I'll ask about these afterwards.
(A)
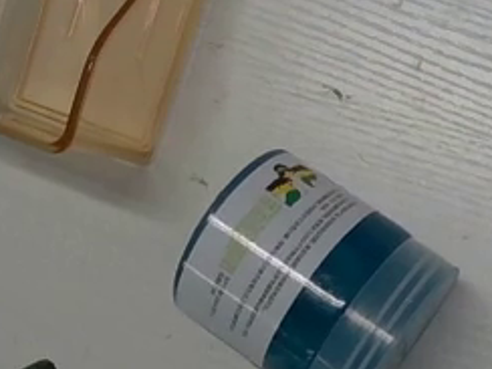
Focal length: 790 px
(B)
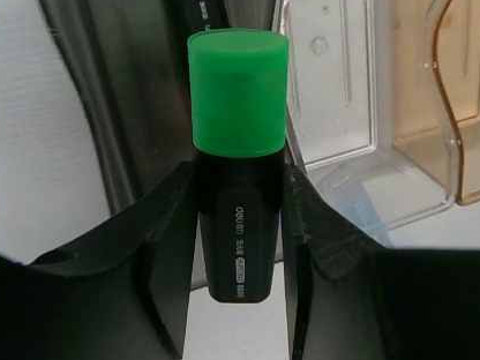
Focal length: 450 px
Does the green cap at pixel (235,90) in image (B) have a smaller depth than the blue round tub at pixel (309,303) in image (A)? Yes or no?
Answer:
Yes.
